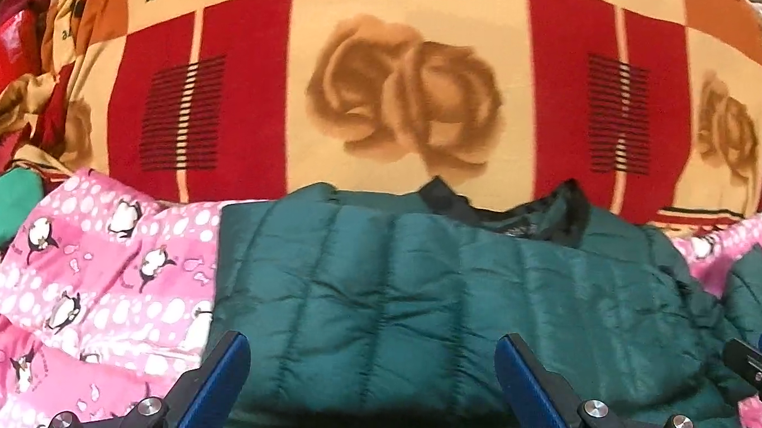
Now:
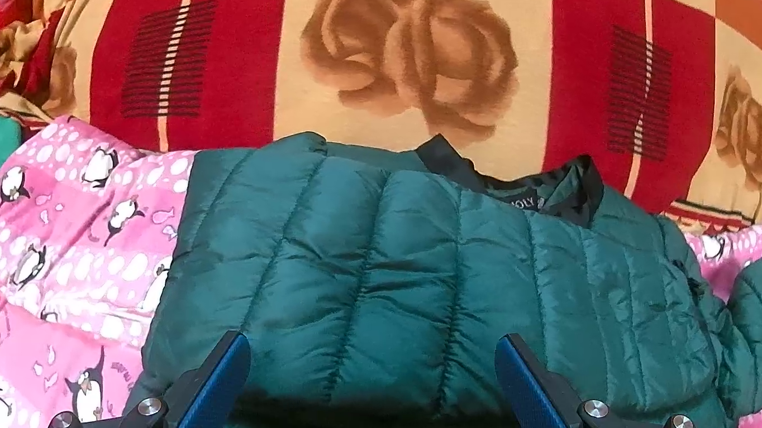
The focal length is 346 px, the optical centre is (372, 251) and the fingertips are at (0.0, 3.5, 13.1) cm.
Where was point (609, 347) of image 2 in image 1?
[600, 351]
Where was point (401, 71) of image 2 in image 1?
[399, 120]
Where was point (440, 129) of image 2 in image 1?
[437, 170]
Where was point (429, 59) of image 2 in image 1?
[423, 107]
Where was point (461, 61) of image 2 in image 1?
[452, 106]
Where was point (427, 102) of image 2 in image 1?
[424, 147]
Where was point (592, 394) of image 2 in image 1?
[588, 394]
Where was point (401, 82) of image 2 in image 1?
[400, 130]
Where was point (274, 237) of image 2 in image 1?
[304, 281]
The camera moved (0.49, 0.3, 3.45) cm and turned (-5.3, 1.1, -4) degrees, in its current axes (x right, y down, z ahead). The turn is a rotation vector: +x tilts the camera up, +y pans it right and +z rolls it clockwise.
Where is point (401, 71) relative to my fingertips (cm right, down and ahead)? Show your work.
In image 1: (399, 120)
Lens distortion: too large to triangulate
Depth ≈ 27.8 cm
Right of the camera ≈ 2.6 cm
Down from the camera ≈ -16.0 cm
Offset = (right, down, depth) - fingertips = (2.6, -16.0, 27.8) - (0.0, 3.5, 13.1) = (2.6, -19.5, 14.7) cm
Would the fingertips close on that exact spot? no
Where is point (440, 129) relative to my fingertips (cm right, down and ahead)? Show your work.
In image 1: (437, 170)
Lens distortion: too large to triangulate
Depth ≈ 29.4 cm
Right of the camera ≈ 6.1 cm
Down from the camera ≈ -11.0 cm
Offset = (right, down, depth) - fingertips = (6.1, -11.0, 29.4) - (0.0, 3.5, 13.1) = (6.1, -14.5, 16.3) cm
Would the fingertips close on that exact spot? no
